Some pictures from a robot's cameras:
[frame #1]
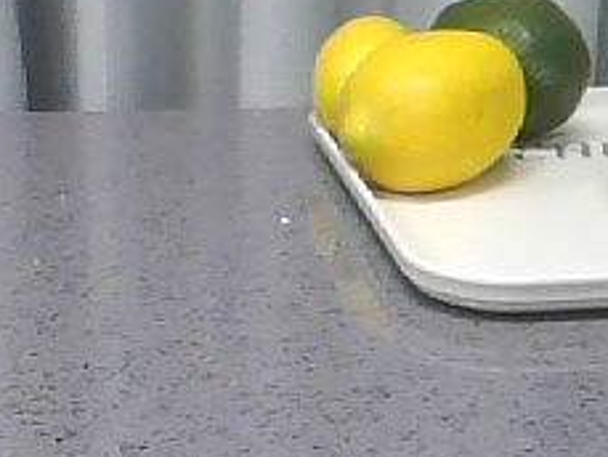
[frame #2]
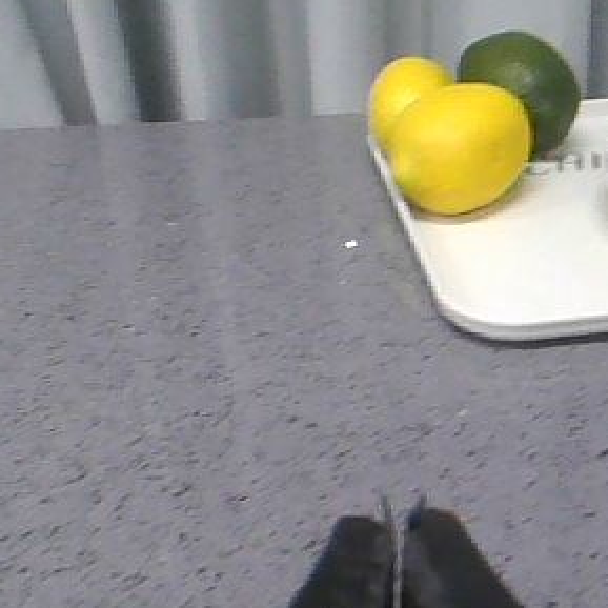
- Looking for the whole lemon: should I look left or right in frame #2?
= right
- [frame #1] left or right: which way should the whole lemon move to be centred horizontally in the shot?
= left
